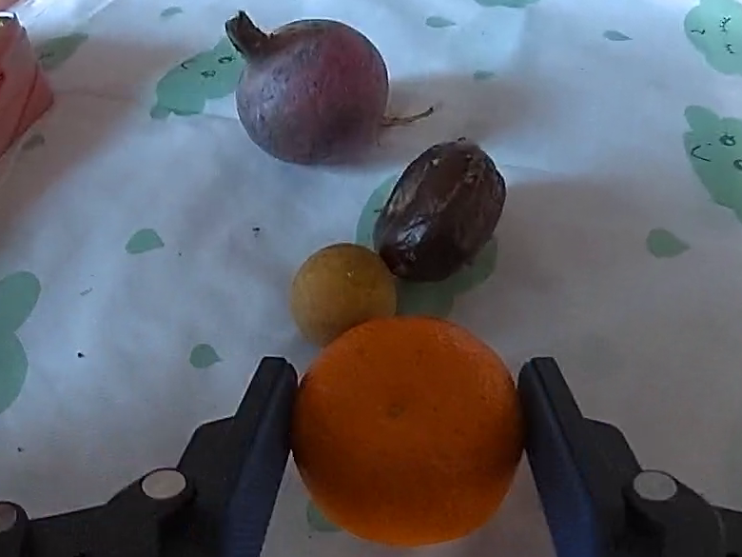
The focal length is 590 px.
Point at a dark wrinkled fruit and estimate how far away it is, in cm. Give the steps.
Location: (442, 226)
Endpoints: (390, 271), (490, 156)
Size in pixels = sqrt((490 - 390)^2 + (271 - 156)^2) = 152 px
Physical size: about 3.9 cm
Depth = focal length * physical size / size in pixels = 590 * 3.9 / 152 = 15.1 cm
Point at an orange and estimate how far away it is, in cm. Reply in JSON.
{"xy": [407, 428], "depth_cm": 9.8}
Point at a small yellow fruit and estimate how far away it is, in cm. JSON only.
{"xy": [342, 295], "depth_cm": 13.9}
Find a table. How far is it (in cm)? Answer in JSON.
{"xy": [731, 424], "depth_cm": 12.7}
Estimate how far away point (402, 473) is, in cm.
9.5
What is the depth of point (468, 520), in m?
0.098
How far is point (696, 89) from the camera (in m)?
0.228
